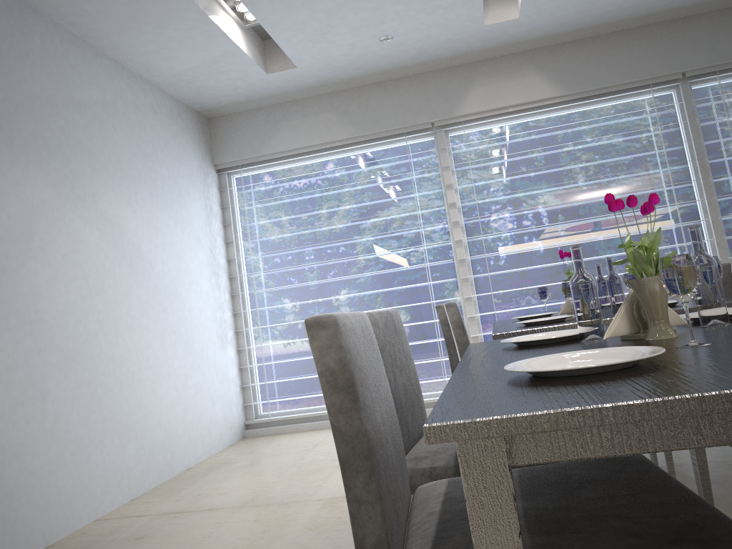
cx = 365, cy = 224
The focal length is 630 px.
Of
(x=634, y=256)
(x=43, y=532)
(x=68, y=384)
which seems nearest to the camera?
(x=634, y=256)

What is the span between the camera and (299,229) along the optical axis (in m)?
4.99

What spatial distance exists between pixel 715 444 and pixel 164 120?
420cm

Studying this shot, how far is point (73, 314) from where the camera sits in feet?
10.0

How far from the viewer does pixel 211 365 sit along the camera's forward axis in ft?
14.4

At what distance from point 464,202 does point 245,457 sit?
235cm

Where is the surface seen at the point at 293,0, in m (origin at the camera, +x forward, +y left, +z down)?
(3.45, 0.40, -1.22)

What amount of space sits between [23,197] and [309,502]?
1.87 meters

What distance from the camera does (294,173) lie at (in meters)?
5.06

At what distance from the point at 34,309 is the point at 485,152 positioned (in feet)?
10.6

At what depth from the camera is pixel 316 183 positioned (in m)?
5.01

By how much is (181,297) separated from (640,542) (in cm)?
376

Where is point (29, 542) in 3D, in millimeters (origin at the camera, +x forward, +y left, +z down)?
(2561, 1363, 1287)

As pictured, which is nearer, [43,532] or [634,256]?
[634,256]

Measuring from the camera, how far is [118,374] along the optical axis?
131 inches

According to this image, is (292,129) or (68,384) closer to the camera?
(68,384)

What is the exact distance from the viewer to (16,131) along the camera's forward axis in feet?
9.49

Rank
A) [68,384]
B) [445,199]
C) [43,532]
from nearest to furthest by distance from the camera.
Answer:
1. [43,532]
2. [68,384]
3. [445,199]

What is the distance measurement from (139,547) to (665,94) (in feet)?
14.1

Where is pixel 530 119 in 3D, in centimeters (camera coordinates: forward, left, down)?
(473, -123, -79)

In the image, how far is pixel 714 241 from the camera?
4340mm

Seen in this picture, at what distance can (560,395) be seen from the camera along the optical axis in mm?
685

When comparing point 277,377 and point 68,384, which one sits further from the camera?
point 277,377
